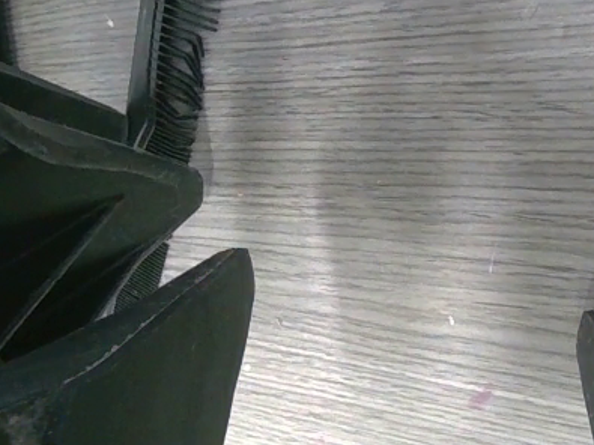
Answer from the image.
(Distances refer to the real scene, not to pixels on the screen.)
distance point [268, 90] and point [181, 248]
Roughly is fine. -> 0.06 meters
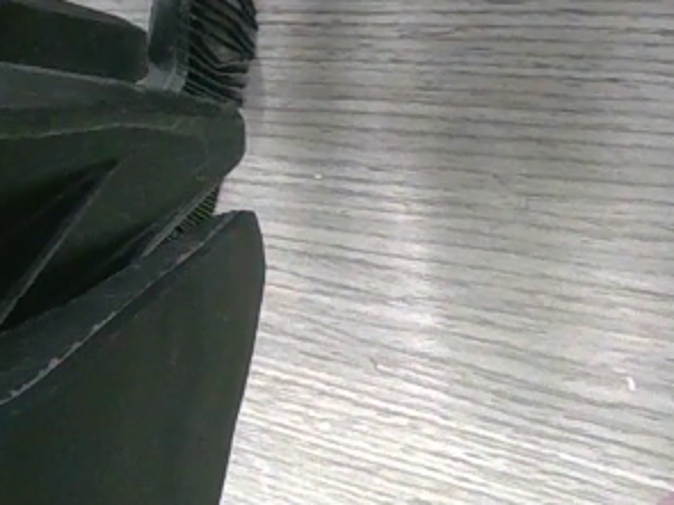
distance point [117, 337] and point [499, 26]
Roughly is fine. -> 0.08 meters
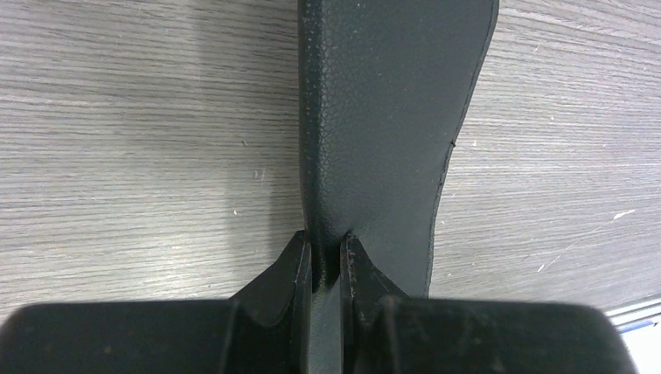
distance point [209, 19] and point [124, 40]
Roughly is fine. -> 0.03 meters
